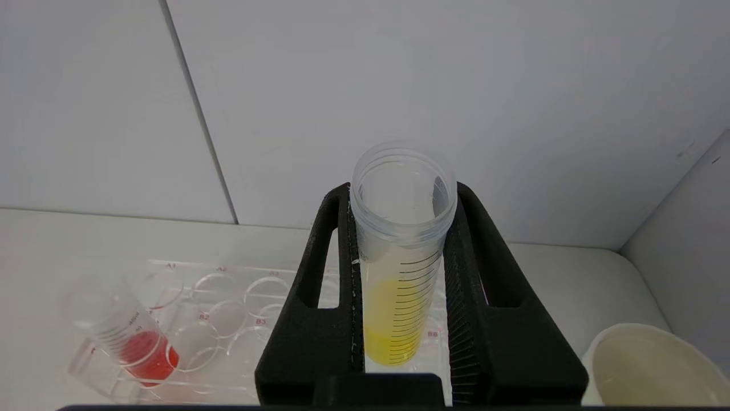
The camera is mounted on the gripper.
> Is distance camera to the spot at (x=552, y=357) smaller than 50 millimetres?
no
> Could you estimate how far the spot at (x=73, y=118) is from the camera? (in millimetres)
297 millimetres
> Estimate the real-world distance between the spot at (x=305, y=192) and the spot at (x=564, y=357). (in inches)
11.6 inches
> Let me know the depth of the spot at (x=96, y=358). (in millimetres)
288 millimetres
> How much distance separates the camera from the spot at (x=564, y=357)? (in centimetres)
7.0 centimetres
